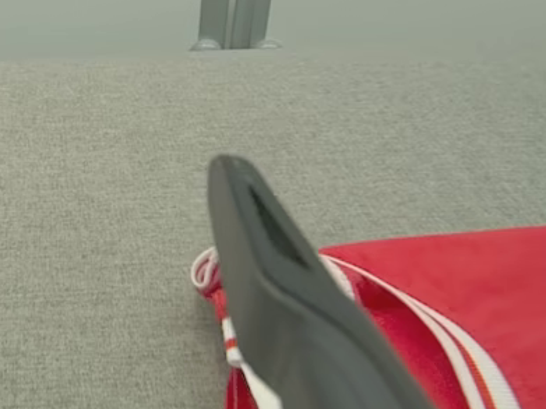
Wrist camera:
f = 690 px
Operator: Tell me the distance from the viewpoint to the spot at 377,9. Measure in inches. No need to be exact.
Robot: around 33 inches
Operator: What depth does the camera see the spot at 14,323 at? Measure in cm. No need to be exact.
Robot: around 25 centimeters
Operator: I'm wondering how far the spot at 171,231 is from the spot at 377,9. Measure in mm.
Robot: around 593 millimeters
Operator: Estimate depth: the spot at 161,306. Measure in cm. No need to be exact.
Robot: around 27 centimeters
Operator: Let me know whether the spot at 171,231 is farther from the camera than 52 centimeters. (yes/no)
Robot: no
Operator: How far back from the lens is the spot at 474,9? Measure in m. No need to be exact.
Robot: around 0.86 meters
